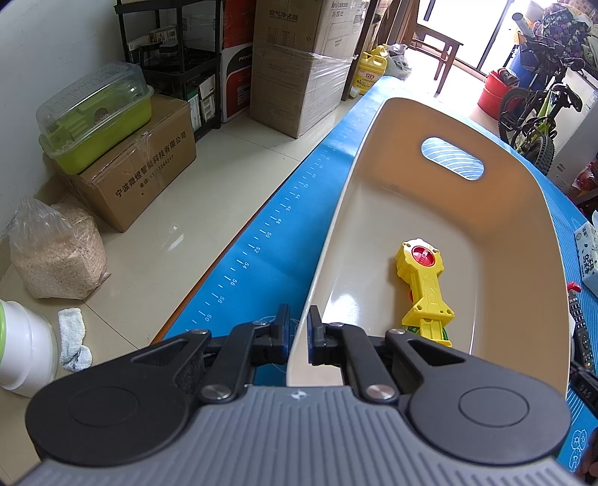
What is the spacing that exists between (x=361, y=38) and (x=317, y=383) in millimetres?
1270

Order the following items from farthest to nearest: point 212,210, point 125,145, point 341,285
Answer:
point 212,210, point 125,145, point 341,285

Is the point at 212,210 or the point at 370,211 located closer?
the point at 370,211

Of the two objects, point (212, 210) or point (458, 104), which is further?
point (458, 104)

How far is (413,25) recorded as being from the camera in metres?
1.274

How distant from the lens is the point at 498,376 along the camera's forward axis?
0.195 feet

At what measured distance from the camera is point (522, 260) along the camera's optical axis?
222 mm

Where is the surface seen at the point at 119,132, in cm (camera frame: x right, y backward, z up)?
(-47.8, -57.6, 29.4)

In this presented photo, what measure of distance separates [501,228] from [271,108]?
0.941 m

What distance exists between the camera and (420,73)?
1.701 metres

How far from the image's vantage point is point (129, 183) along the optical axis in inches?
25.78

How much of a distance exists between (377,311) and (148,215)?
77.3cm

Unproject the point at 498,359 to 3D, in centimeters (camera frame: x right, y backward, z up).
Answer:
(18.6, -19.8, -10.8)

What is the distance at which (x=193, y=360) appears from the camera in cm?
6.9

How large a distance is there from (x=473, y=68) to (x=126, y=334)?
11.079ft

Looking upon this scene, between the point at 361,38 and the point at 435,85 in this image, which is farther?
the point at 435,85

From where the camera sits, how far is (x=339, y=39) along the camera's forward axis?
2.570ft

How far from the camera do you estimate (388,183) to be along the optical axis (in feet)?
1.048

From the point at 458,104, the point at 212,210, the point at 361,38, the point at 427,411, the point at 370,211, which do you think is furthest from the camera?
the point at 458,104

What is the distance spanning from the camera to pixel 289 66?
2.628 feet

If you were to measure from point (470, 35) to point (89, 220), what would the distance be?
3.352m

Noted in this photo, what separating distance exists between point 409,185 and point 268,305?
0.216 meters

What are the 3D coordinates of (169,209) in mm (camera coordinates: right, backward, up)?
(-410, -794, 108)
